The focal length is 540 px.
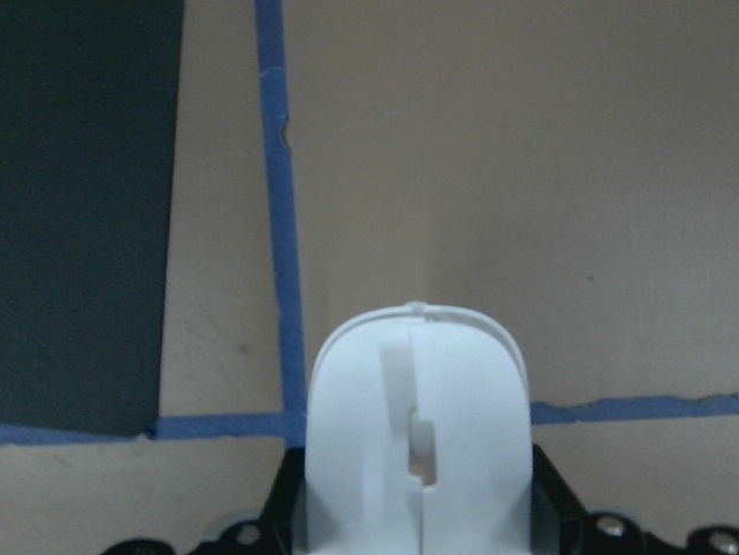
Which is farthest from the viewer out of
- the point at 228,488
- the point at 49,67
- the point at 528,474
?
the point at 228,488

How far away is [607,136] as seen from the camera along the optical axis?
0.679 ft

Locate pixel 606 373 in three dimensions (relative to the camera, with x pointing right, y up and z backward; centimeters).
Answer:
(9.7, -3.9, -22.1)

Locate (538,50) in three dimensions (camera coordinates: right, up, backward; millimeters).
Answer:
(64, 85, -202)

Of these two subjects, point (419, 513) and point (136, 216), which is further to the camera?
point (136, 216)

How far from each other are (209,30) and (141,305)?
10.6 cm

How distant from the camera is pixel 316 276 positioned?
21.2cm

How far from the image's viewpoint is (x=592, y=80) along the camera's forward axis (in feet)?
0.668

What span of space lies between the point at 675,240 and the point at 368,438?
6.01 inches

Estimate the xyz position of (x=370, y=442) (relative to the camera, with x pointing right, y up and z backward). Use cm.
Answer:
(0.0, -4.3, -14.3)

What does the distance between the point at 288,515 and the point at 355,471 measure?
0.027 meters

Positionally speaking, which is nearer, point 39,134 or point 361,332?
point 361,332

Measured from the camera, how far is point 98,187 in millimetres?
204

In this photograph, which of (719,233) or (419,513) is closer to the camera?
(419,513)

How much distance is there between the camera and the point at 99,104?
0.654ft

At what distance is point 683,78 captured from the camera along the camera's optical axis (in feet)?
0.671

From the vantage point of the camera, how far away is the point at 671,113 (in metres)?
0.206

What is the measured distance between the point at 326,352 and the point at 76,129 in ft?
0.439

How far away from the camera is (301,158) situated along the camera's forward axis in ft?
0.672

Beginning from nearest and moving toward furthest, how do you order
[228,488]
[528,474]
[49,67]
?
1. [528,474]
2. [49,67]
3. [228,488]

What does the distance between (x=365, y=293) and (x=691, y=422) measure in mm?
148

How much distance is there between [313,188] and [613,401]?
0.493 feet

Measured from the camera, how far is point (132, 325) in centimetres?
21.2
